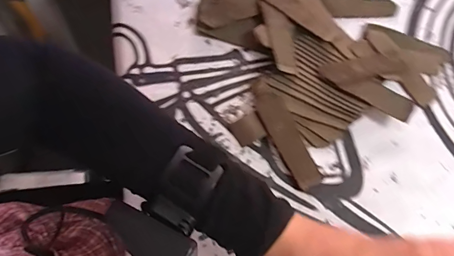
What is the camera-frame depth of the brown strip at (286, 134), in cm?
37.0
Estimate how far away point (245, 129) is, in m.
0.37
